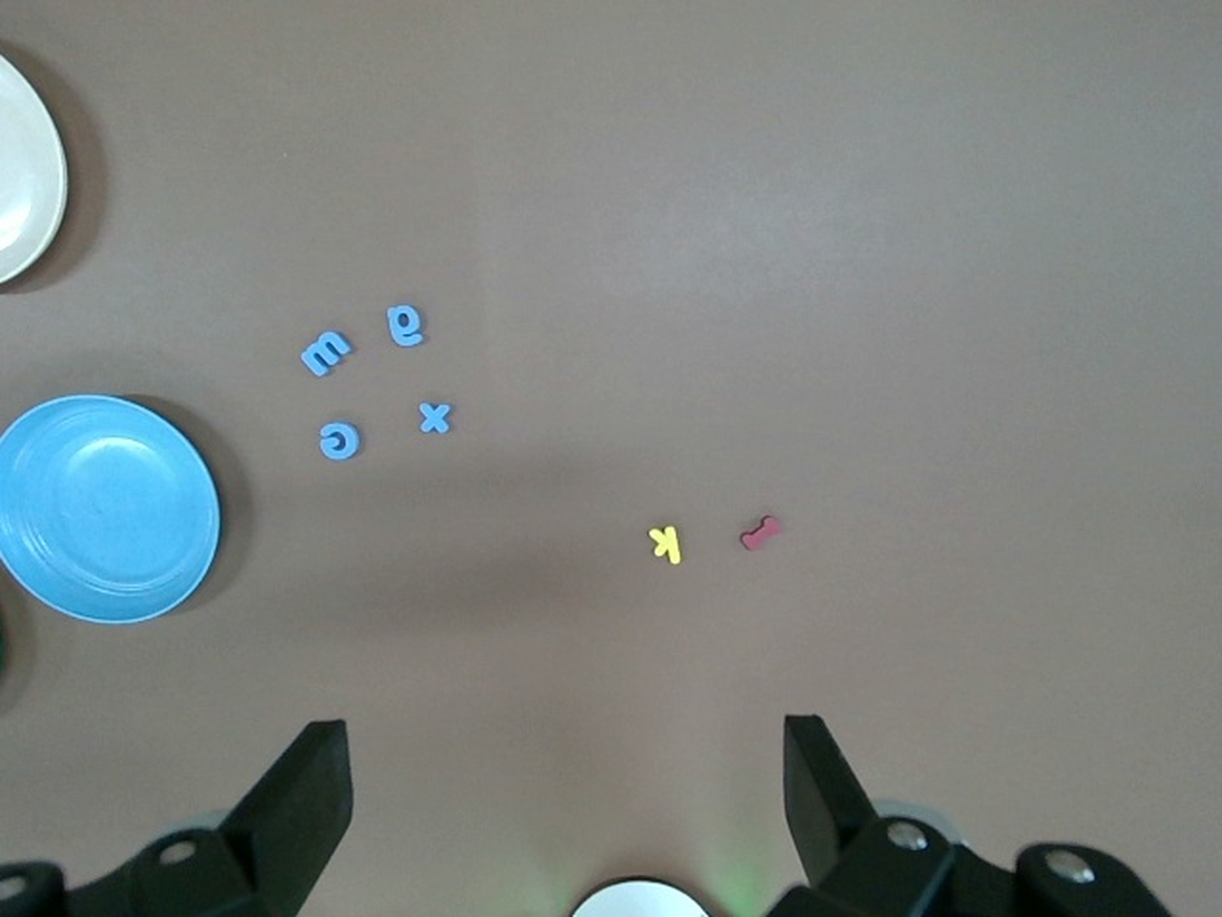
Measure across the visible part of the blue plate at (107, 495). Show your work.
Real span ≈ 19.5 cm
Edge pixels: (109, 398), (109, 621)
Span in the image = 621 - 398 = 223 px
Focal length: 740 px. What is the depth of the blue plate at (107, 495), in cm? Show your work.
Distance from the camera = focal length * real span / span in the image = 740 * 19.5 / 223 = 64.7 cm
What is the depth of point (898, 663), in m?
0.659
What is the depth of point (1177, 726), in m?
0.666
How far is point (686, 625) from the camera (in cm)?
65.5
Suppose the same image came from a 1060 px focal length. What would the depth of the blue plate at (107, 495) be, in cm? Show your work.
Distance from the camera = focal length * real span / span in the image = 1060 * 19.5 / 223 = 92.7 cm
